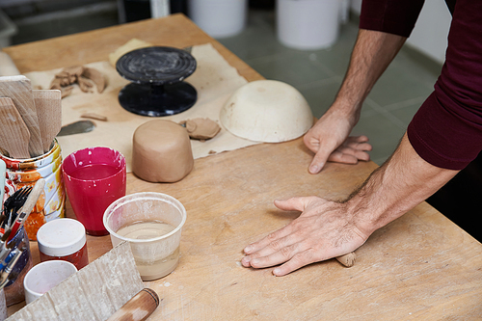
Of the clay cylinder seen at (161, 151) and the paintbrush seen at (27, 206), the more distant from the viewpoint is the clay cylinder.
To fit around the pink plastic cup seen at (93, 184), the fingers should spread 9 cm.
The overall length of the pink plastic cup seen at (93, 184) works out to 13 cm.
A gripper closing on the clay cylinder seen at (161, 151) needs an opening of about 11 cm.
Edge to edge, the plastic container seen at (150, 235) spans 12 cm.
